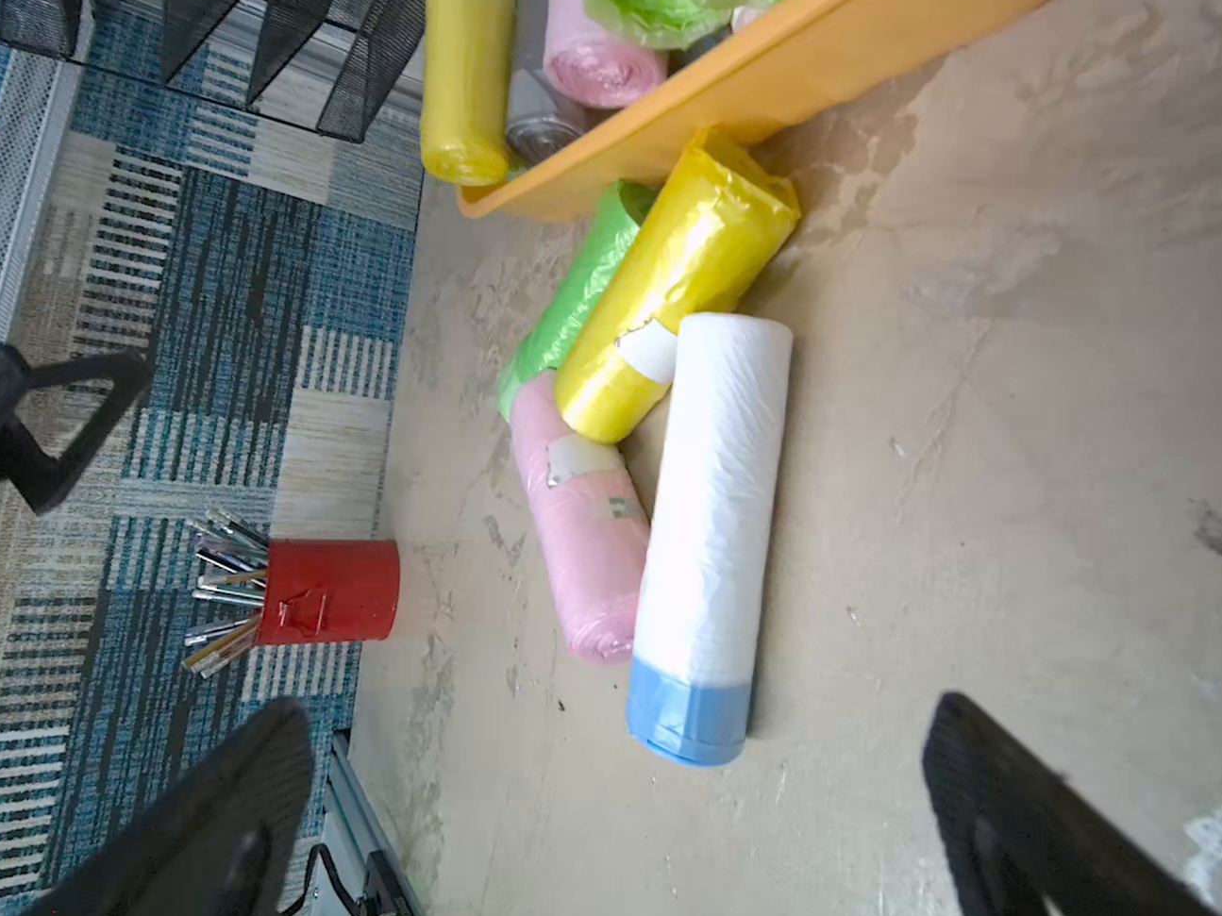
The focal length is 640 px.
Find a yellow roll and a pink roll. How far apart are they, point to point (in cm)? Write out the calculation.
Yellow roll: at (470, 2), depth ~ 31.1 cm
Pink roll: at (577, 481), depth ~ 29.3 cm
Difference across the image ~ 22.2 cm
Depth difference = 31.1 - 29.3 = 1.8 cm
Straight-line distance = sqrt(difference across the image**2 + depth difference**2) = sqrt(22.2**2 + 1.8**2) = 22.3 cm
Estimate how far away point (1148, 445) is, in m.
0.153
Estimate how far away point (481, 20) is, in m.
0.310
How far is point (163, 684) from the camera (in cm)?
66.0
